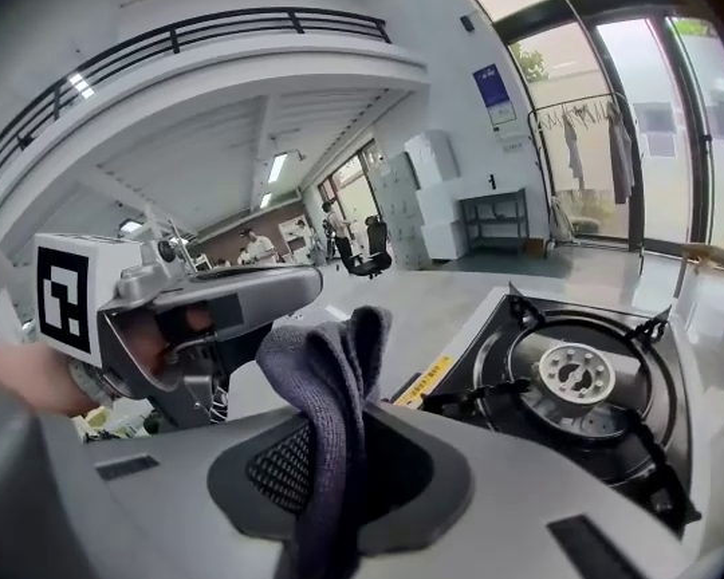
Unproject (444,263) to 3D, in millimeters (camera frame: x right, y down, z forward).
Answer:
(1118, -362, 2688)

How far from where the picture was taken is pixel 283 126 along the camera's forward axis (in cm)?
236.0

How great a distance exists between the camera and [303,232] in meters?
5.079

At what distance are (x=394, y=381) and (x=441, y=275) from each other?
0.380 metres

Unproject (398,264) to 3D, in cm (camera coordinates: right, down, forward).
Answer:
(65.6, -44.4, 361.0)

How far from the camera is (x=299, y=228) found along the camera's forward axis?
502.6 centimetres

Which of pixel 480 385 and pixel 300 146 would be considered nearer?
pixel 480 385

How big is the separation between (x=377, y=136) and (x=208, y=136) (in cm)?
250.6

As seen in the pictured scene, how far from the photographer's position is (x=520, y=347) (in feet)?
0.547

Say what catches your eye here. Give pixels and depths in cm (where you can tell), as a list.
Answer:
- cloth (326, 383): 7.9 cm
- burner (574, 383)

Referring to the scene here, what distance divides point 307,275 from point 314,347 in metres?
0.061

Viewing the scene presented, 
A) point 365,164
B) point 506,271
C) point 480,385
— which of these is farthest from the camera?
point 365,164

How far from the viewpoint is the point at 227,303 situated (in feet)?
0.341

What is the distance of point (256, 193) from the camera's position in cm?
440.8

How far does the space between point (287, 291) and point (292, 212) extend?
5.498 m

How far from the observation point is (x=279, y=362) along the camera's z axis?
0.257 feet

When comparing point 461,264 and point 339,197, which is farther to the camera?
point 339,197

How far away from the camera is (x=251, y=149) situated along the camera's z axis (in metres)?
2.540
